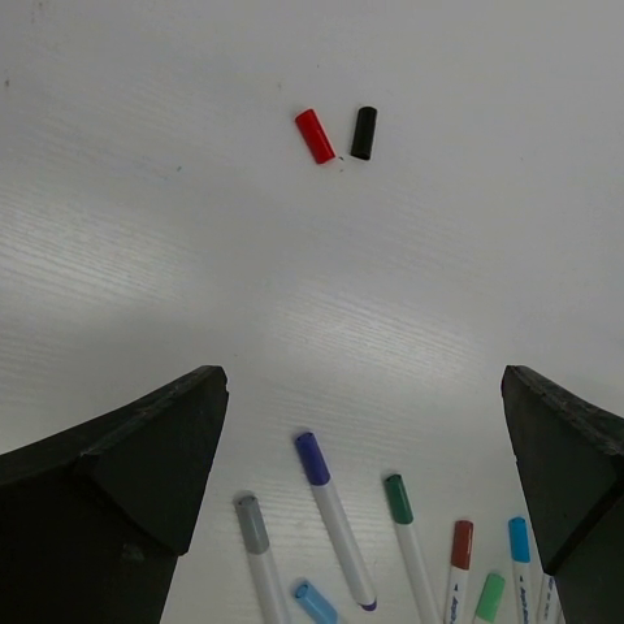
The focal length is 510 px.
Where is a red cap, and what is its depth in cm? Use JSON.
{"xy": [462, 546], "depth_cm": 35.0}
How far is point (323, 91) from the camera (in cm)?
30.6
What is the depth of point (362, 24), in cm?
31.6
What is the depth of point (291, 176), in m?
0.298
